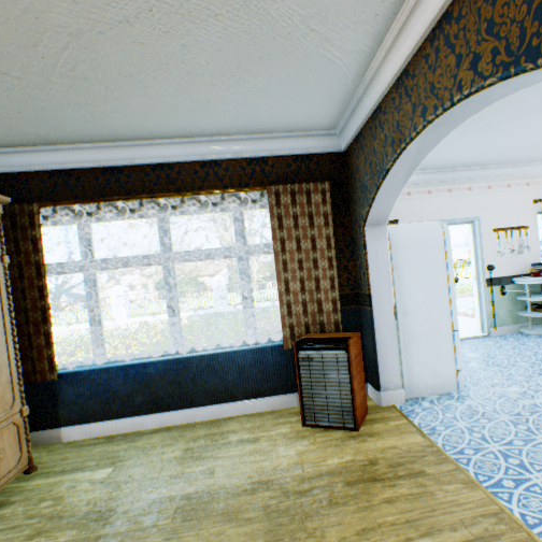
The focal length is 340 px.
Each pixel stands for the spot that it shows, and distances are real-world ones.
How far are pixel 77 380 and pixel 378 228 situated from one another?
3751 mm

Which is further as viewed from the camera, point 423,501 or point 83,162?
point 83,162

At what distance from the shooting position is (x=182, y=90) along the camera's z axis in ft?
9.85

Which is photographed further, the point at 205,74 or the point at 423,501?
the point at 205,74

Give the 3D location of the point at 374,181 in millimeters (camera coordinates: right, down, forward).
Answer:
(1009, -857, 3265)

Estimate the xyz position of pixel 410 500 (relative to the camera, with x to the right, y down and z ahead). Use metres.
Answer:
(0.94, 1.54, 2.17)

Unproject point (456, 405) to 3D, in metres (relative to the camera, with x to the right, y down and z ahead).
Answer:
(2.00, 1.45, 3.48)

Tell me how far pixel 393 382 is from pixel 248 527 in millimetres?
2230

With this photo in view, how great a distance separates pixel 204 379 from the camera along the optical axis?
4040 mm

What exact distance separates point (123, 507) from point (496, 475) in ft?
8.99

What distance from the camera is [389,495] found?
7.41 ft

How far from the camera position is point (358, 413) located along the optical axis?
3.29 metres

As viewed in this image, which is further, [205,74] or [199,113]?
[199,113]

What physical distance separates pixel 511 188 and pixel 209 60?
6.26 metres

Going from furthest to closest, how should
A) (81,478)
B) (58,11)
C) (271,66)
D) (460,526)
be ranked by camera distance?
(81,478) > (271,66) > (58,11) > (460,526)

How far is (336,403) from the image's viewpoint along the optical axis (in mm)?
3342

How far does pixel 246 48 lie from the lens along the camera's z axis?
8.25ft

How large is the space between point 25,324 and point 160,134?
97.9 inches

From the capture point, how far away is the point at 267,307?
19.1 meters

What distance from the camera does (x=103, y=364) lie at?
410 centimetres

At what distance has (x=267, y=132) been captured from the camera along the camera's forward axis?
13.0 feet

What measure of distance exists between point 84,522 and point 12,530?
503 mm

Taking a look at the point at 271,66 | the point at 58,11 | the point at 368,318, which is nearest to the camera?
the point at 58,11
